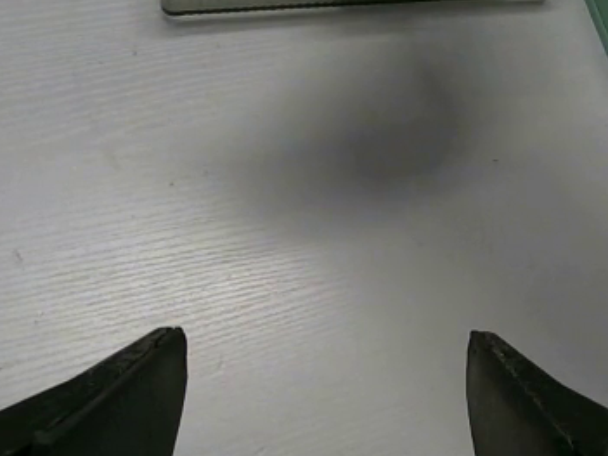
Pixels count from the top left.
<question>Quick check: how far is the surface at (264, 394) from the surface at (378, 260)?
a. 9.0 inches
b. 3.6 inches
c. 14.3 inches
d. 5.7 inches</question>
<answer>b</answer>
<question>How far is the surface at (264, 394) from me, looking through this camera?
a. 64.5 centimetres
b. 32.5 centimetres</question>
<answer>b</answer>
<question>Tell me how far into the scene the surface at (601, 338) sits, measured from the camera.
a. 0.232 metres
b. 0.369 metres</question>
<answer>b</answer>
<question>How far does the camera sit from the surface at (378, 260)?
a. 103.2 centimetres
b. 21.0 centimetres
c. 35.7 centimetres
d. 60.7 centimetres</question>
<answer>c</answer>
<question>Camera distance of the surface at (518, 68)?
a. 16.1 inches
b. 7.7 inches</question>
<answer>a</answer>
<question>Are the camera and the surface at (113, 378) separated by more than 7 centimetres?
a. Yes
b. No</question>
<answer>a</answer>
